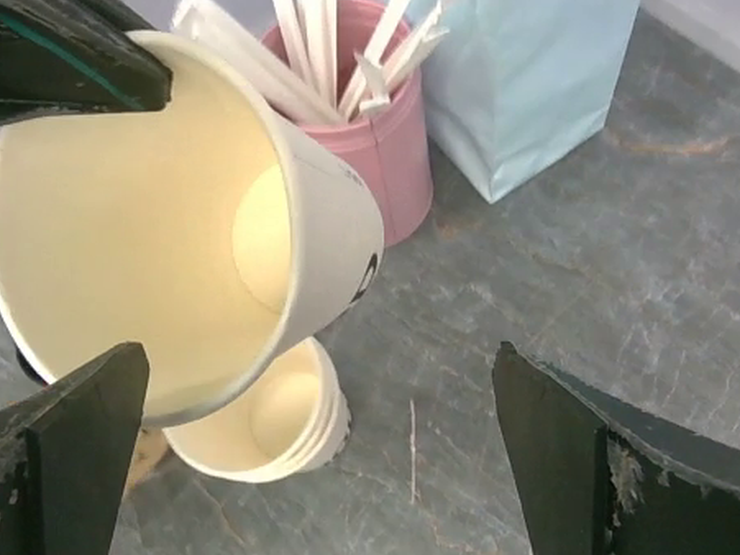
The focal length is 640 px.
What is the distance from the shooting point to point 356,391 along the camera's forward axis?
18.19 inches

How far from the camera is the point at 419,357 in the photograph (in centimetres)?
46.6

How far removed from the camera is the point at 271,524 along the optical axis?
1.419 ft

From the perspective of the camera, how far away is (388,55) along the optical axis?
0.393 metres

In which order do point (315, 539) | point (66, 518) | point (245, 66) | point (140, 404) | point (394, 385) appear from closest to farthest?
1. point (66, 518)
2. point (140, 404)
3. point (245, 66)
4. point (315, 539)
5. point (394, 385)

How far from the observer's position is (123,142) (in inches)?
6.77

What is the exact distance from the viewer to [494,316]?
0.471 meters

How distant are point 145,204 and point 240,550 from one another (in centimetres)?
31.9

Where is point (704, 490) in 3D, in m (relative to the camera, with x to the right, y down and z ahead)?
(0.036, 0.023, 0.072)

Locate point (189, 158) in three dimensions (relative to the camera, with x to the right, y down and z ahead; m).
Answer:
(-0.053, -0.035, 0.186)

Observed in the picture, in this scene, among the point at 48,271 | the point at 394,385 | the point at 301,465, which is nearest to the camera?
the point at 48,271

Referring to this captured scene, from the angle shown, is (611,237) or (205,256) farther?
(611,237)

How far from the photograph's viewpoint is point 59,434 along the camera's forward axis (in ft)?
0.326

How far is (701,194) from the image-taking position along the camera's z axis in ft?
1.602

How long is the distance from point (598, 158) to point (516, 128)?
113 millimetres

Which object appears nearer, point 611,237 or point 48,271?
point 48,271

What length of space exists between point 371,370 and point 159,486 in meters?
0.174

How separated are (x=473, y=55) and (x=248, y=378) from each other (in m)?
0.286

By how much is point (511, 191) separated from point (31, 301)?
0.410 meters

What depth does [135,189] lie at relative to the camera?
0.595ft

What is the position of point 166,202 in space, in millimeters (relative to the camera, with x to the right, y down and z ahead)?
(-61, -23, 190)

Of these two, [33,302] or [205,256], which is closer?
[33,302]

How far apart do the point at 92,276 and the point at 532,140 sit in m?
0.361
